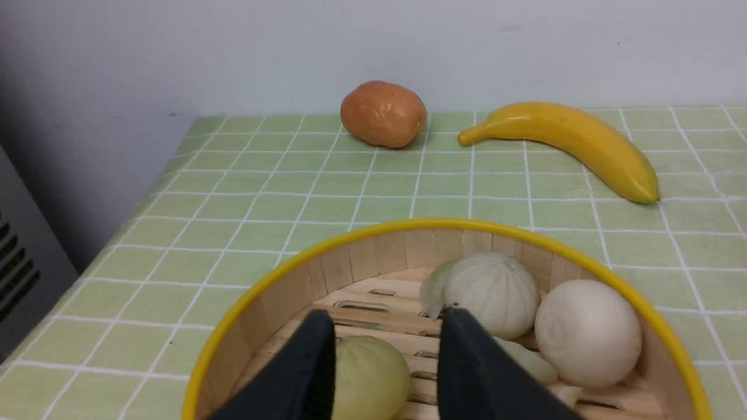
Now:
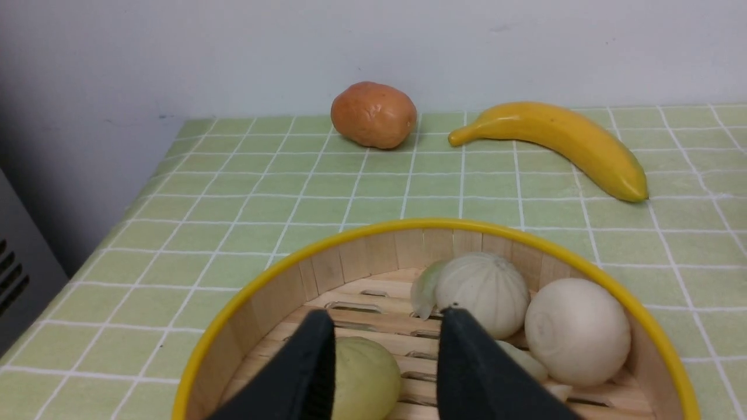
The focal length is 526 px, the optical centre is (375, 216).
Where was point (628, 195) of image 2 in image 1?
[639, 196]
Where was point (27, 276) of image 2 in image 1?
[37, 272]
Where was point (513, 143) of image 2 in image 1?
[523, 143]
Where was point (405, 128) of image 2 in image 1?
[414, 127]
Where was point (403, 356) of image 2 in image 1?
[412, 356]
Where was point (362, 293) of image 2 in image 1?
[370, 292]
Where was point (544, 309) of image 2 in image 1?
[554, 310]
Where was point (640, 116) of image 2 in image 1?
[651, 117]
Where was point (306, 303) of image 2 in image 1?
[314, 302]
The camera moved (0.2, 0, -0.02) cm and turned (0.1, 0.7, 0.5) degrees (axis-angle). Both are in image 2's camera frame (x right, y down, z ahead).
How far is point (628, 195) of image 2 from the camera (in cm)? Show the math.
In image 1: (639, 196)
Lens distortion: small
Without the rotation = (639, 196) rotated by (-0.1, -0.7, -0.5) degrees = (631, 195)
Shift in x = 631 − 628 = 3 px, too small to triangulate
Depth ≈ 38.9 cm
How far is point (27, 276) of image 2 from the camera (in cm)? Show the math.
In image 1: (37, 272)
Lens distortion: small
Without the rotation = (37, 272) rotated by (-0.1, -0.7, -0.5) degrees = (28, 276)
Shift in x = 28 − 27 = 1 px, too small to triangulate
Depth ≈ 55.9 cm
